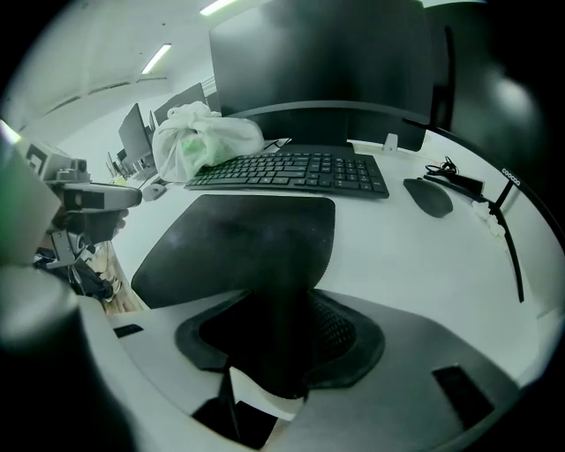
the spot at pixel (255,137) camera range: 337 millimeters
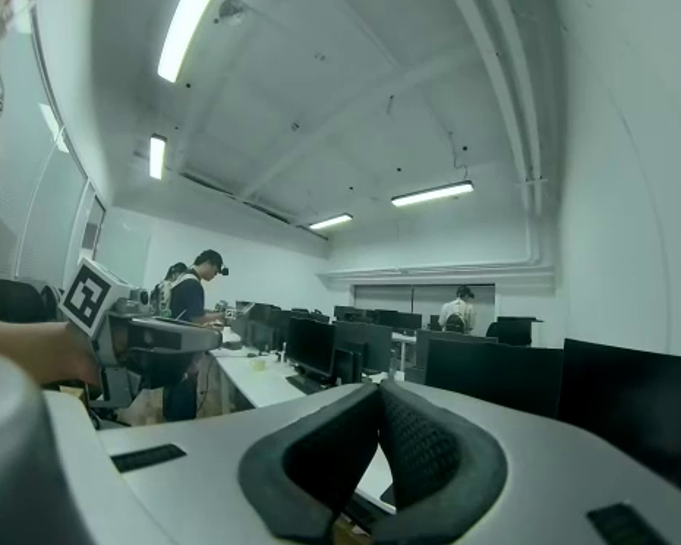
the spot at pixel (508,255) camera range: 2852 millimeters
